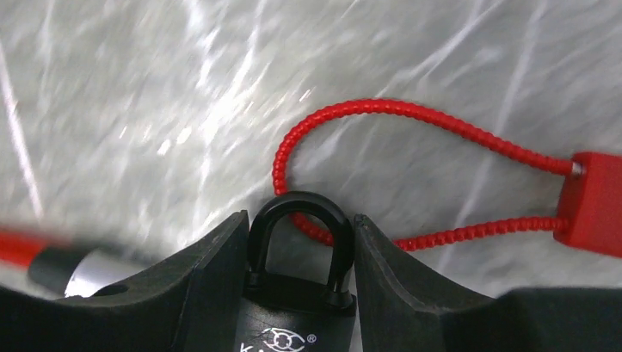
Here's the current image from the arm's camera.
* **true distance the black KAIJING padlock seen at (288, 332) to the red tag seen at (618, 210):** 12.6 centimeters
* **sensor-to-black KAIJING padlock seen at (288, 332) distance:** 14.0 centimeters
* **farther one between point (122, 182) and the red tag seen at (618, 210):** Point (122, 182)
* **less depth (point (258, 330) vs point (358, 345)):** Point (258, 330)
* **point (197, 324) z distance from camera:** 8.3 centimeters
